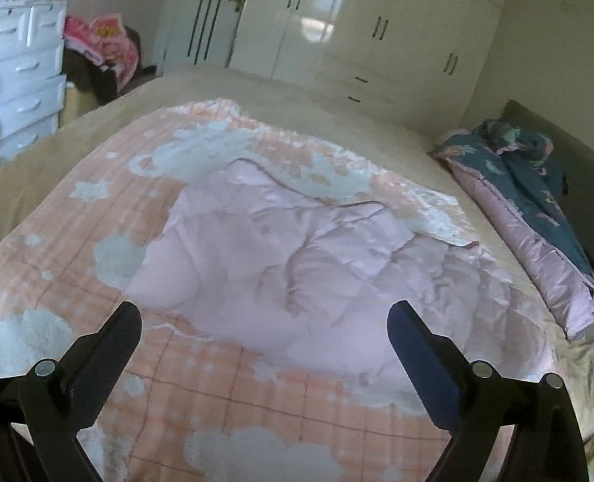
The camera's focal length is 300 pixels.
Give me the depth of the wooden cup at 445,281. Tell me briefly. I don't see the wooden cup anywhere in the frame.
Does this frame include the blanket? Yes
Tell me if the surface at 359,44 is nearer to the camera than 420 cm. Yes
